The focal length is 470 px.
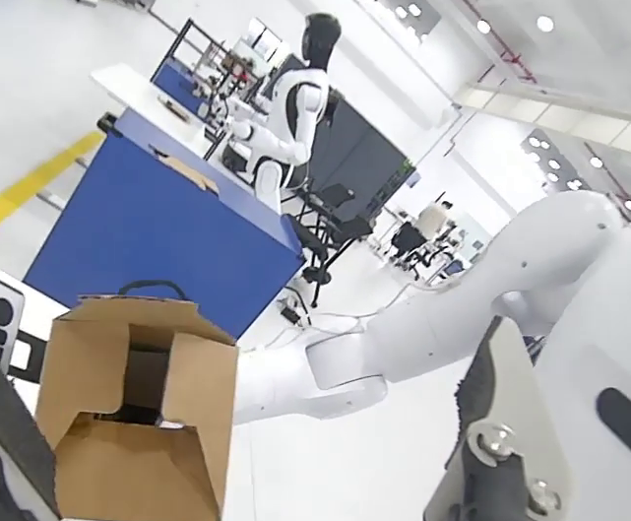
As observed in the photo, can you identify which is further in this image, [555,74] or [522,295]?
[555,74]

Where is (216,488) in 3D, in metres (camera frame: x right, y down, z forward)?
(-0.042, 0.097, 0.190)

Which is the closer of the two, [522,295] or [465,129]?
[522,295]

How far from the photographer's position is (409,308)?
0.553 meters

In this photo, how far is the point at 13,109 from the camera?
276.4 centimetres

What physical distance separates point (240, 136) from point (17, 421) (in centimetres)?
233.6

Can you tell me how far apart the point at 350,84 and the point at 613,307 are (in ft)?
22.333

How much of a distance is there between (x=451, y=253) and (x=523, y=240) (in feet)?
18.878

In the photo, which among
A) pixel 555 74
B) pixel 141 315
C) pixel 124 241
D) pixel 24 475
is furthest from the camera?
pixel 555 74

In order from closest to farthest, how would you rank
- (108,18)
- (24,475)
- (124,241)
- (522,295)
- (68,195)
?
1. (24,475)
2. (522,295)
3. (124,241)
4. (68,195)
5. (108,18)

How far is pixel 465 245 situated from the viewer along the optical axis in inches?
244.67

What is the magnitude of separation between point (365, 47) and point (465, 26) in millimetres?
1414

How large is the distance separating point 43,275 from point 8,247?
70.6cm

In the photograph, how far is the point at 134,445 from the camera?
0.186 m

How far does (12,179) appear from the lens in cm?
215.2

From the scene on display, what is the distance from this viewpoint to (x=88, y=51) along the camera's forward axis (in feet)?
15.900

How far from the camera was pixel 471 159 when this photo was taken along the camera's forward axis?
670.9cm

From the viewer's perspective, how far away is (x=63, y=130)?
301.6cm

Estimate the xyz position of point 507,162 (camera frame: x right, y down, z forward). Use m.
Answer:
(2.563, -1.294, 6.724)

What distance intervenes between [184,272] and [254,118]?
136.8cm

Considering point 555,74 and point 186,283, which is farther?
point 555,74

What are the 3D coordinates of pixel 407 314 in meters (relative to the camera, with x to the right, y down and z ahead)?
(0.104, 0.063, 0.550)

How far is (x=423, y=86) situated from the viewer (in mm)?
6873
